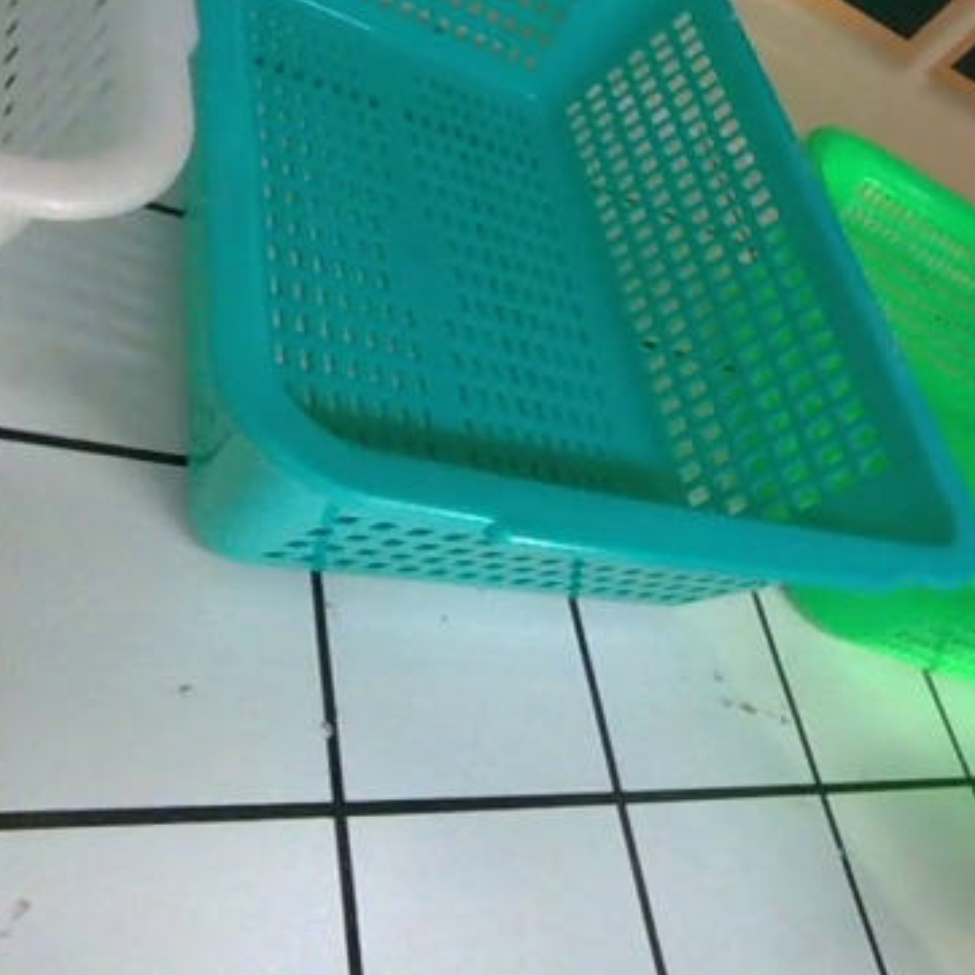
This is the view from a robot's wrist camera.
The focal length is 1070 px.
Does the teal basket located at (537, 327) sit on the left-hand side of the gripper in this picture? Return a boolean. False
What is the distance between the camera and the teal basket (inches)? It's about 17.5 in away.
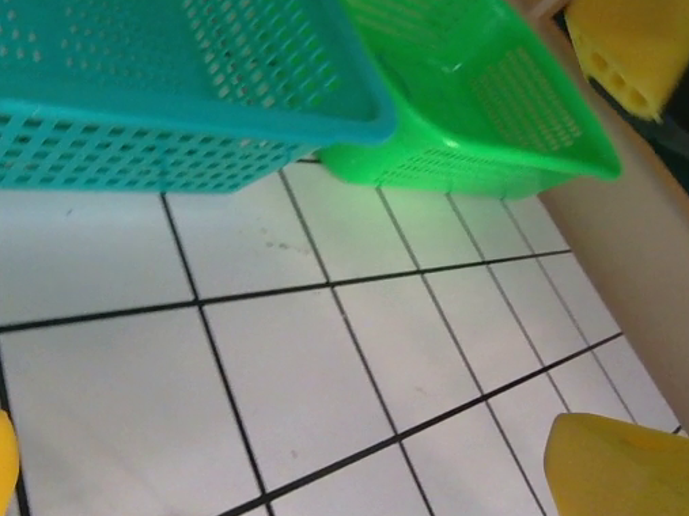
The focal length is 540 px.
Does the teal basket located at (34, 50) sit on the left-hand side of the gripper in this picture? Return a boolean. True
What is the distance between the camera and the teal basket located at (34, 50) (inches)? It's about 12.0 in away.
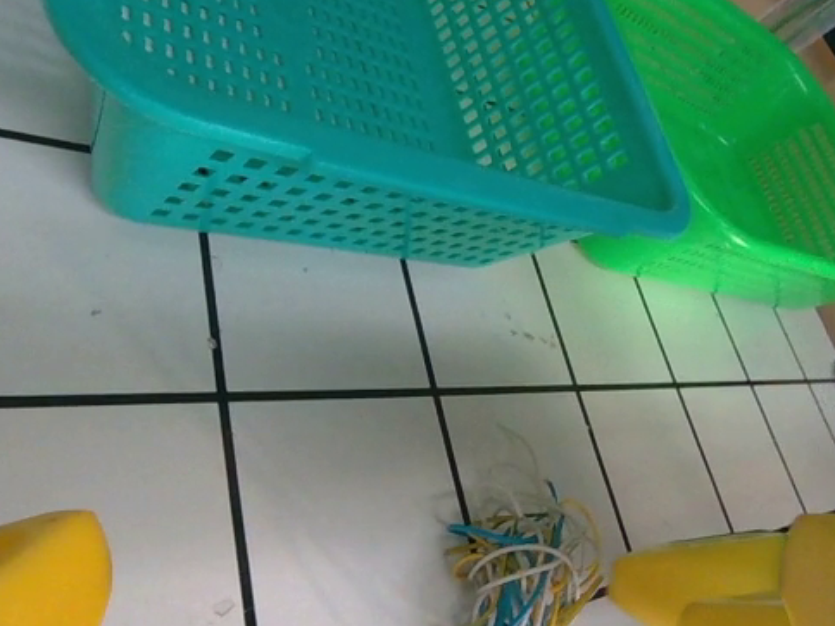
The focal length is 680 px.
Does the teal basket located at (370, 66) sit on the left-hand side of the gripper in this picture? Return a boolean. True
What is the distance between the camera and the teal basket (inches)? It's about 15.1 in away.
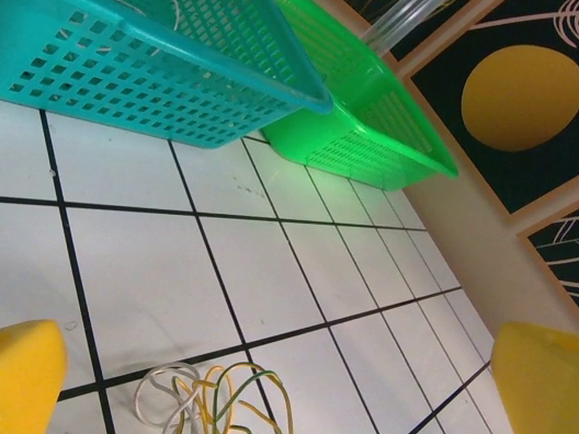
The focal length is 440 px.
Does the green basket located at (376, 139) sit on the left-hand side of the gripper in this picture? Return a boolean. False
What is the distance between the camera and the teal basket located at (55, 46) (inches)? It's about 8.6 in away.
